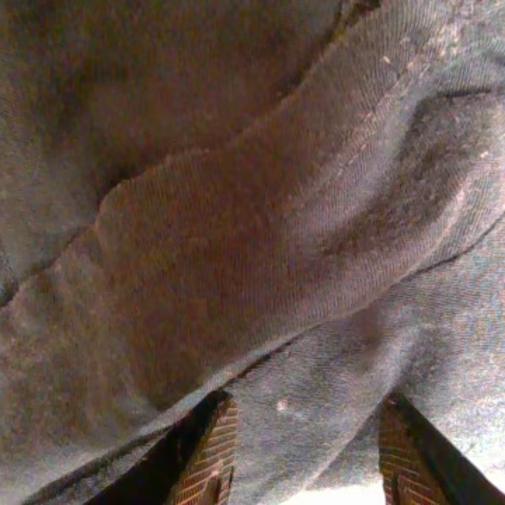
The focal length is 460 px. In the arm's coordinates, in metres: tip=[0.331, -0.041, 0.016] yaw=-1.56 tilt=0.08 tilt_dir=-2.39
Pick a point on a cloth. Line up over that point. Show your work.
Cloth: pixel (314, 205)
Spot straight below the gripper: (305, 380)
Error right in the image ≈ 0.001 m
Error up in the image ≈ 0.043 m
Image right, in the arm's axes = (cos(yaw), sin(yaw)) = (cos(-1.56), sin(-1.56)) = (0.011, -1.000)
Image up, in the arm's axes = (-sin(yaw), cos(yaw)) = (1.000, 0.011)
Move = error right × image right + error up × image up = 0.001 × (0.011, -1.000) + 0.043 × (1.000, 0.011) = (0.043, -0.001) m
Goal = tip + move = (0.331, -0.041) + (0.043, -0.001) = (0.374, -0.042) m
Length of the move = √(0.043² + (-0.001)²) = 0.043 m
Lined up already (within 0.02 m)? 0.043 ≥ 0.02, so no
